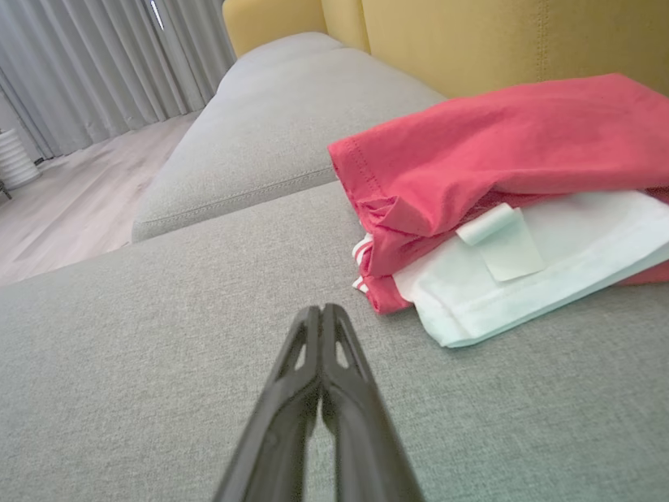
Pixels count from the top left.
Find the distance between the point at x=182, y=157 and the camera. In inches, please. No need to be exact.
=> approx. 28 in
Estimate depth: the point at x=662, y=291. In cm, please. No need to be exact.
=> approx. 19 cm
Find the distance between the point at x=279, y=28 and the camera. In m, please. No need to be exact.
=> approx. 2.50 m
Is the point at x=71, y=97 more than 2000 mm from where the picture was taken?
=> yes
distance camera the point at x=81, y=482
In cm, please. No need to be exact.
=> approx. 16 cm
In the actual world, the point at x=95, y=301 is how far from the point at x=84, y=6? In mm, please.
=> approx. 3751 mm
